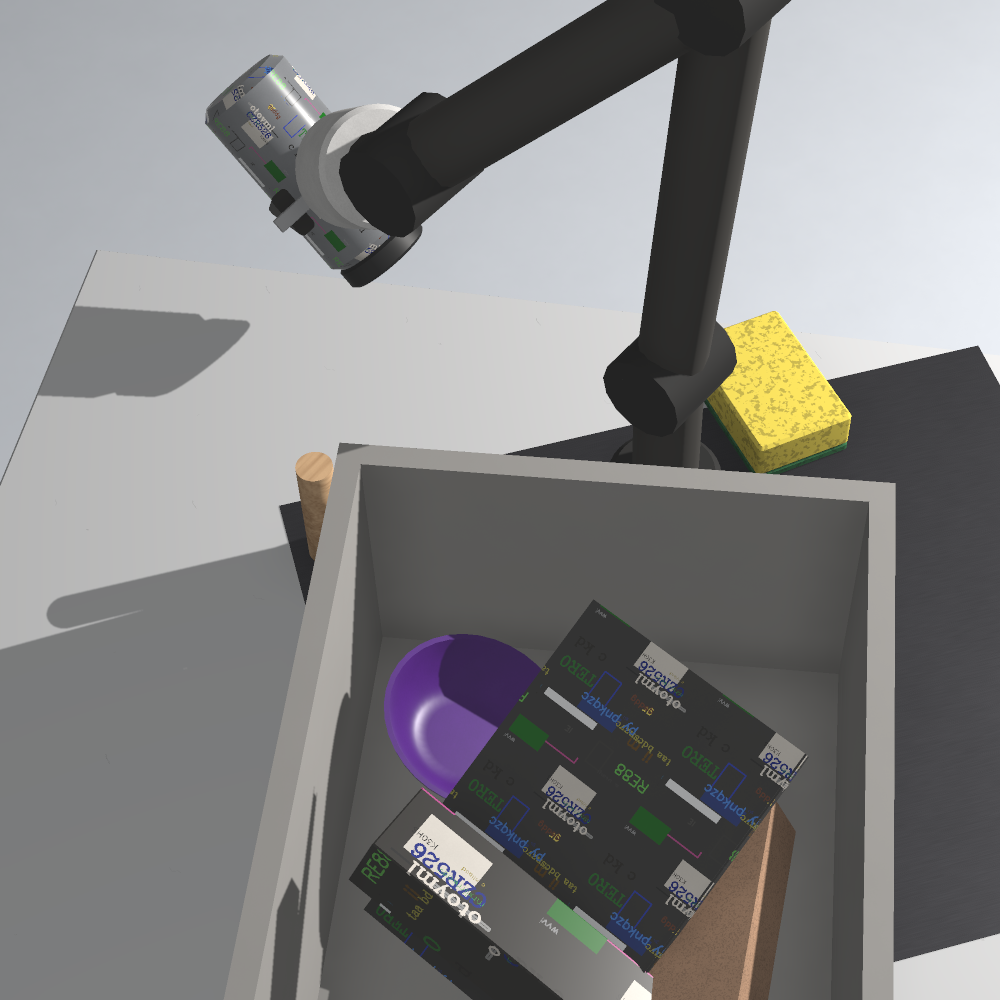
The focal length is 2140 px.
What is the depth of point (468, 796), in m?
1.054
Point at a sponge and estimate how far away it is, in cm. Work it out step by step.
Pixel: (777, 400)
Endpoints: (724, 328), (811, 460)
Span in pixels = √((811 − 724)² + (460 − 328)²) = 158 px
Physical span ≈ 10.6 cm
Distance from the camera = focal length × physical span / span in pixels = 2140 × 10.6 / 158 = 143.6 cm
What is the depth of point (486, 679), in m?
1.179
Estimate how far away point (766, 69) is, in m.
2.589
